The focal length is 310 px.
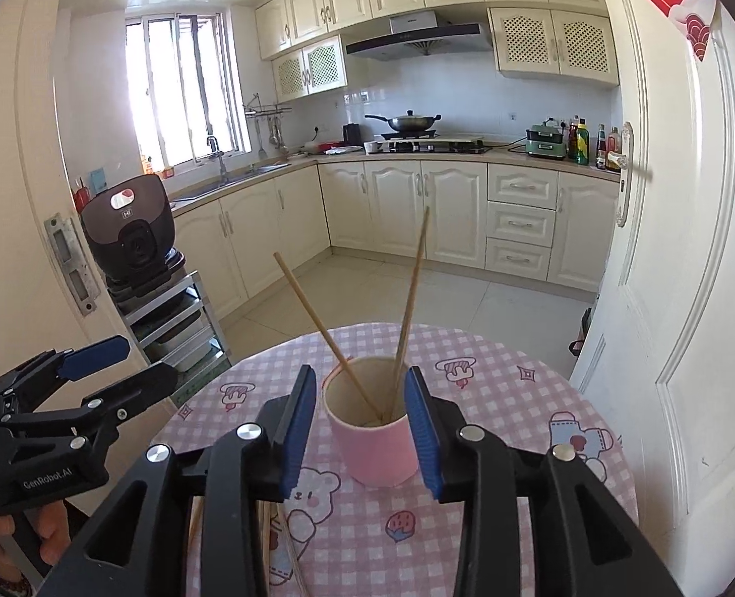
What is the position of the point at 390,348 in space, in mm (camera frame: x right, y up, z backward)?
(32, -69, -425)

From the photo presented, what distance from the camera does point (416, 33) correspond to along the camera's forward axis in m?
1.290

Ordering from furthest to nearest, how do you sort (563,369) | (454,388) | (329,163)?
(329,163), (563,369), (454,388)

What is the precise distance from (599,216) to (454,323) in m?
0.990

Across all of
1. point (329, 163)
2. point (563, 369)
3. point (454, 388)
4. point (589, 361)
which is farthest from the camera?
point (329, 163)

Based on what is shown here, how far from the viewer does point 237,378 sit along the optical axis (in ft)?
1.321

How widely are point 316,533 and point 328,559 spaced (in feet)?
0.098

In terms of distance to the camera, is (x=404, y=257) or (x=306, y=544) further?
(x=404, y=257)

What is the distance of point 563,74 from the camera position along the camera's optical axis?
3.713ft

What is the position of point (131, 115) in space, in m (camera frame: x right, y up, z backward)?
(-1.452, 1.134, -1.251)

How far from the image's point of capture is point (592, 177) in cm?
117.9

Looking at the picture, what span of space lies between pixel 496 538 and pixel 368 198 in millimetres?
2091

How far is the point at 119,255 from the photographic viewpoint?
2.062 ft

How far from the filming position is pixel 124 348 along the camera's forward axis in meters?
0.165

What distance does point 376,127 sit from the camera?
7.180 feet

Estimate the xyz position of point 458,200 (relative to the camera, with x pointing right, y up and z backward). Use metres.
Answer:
(0.531, 0.562, -1.687)

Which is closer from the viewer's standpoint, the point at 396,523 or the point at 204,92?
the point at 396,523

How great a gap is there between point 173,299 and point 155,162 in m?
1.424

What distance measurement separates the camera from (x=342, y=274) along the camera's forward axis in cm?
213.6

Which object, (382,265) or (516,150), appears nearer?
(516,150)

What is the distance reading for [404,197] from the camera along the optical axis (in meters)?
1.867

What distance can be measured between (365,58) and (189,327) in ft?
7.426

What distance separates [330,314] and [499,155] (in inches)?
52.48
